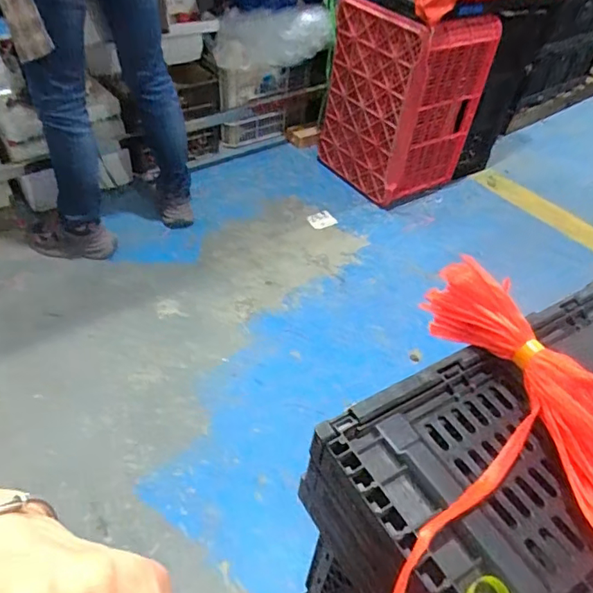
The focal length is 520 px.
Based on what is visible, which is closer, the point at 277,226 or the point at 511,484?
the point at 511,484

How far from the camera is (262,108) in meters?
2.016

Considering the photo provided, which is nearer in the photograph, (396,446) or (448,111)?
(396,446)

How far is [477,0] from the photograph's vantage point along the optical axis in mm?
1458

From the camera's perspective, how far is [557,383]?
0.413 m

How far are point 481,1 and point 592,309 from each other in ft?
4.210

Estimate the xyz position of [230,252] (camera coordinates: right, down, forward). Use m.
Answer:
(-0.211, -0.139, 1.629)

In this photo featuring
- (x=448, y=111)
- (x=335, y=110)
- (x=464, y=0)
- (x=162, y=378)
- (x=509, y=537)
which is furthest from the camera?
(x=335, y=110)

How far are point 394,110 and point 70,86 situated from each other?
3.180 feet

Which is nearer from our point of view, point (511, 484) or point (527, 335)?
point (511, 484)

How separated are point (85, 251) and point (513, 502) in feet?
4.548

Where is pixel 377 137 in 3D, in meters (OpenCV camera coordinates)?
(0.273, -0.536, 1.735)

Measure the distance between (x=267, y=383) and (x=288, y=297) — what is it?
0.312 m

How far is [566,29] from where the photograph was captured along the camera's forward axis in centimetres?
214.9

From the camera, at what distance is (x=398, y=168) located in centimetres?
177.8

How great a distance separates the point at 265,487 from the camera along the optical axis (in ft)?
3.623

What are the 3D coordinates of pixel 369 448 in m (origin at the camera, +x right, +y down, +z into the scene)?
(0.056, 0.117, 0.402)

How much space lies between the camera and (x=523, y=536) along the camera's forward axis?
0.371 metres

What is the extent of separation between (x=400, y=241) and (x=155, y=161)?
87.8 centimetres

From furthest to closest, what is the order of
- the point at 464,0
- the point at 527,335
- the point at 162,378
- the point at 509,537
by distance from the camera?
the point at 464,0
the point at 162,378
the point at 527,335
the point at 509,537

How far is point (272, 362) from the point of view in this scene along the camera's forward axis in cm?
133.3

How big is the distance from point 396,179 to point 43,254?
117.0 cm

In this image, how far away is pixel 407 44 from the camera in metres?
1.506
